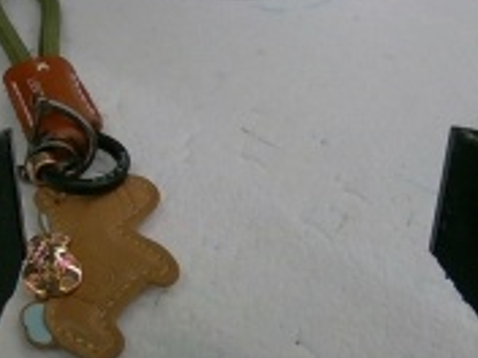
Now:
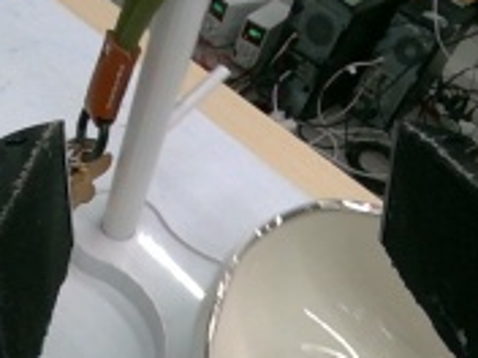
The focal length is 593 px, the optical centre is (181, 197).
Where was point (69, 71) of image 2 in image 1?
out of view
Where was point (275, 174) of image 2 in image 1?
out of view
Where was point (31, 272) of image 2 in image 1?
on the gripper
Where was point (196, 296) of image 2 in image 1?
out of view
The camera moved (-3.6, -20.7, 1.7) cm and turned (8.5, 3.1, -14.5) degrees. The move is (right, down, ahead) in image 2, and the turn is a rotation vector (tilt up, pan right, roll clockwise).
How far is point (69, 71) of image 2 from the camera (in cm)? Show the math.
Same point in image 1: out of view, so can't triangulate
Depth ~ 44.8 cm
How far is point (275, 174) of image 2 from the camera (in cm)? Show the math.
Same point in image 1: out of view, so can't triangulate
Depth ~ 41.8 cm
